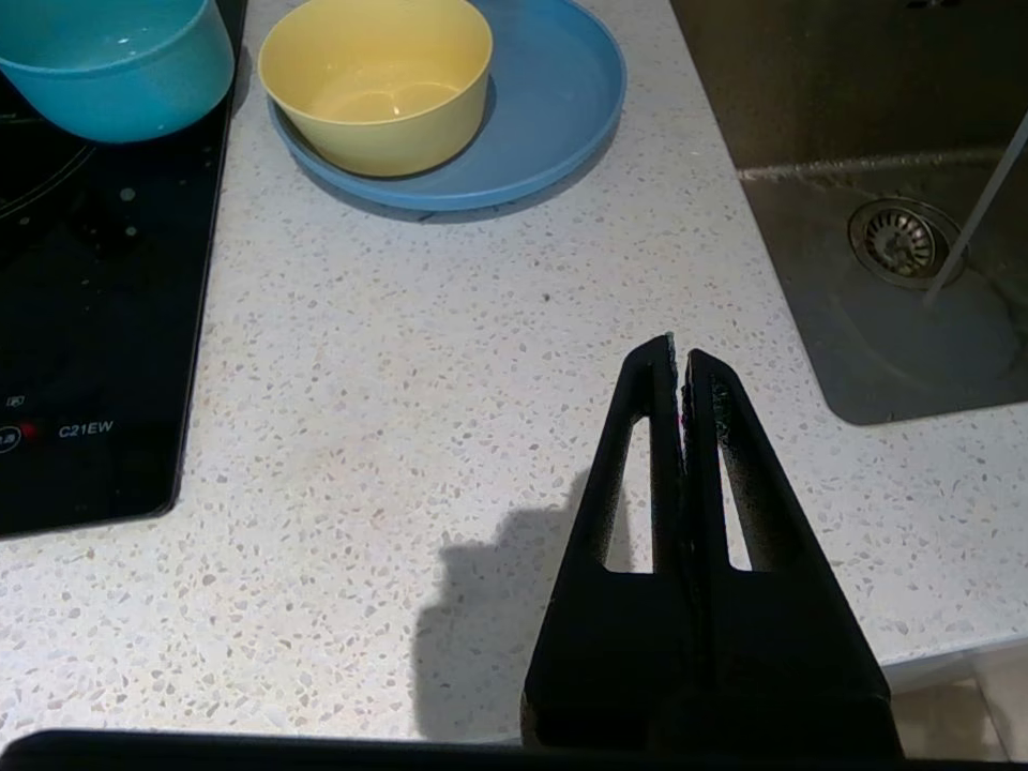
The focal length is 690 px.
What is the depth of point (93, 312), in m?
0.32
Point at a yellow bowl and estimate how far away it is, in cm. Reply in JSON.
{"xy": [372, 67], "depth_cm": 39.6}
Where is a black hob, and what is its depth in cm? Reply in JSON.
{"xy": [62, 221], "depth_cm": 34.7}
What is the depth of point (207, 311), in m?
0.33
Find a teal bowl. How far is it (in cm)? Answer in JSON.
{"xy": [119, 65], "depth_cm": 32.6}
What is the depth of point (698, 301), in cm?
34.4
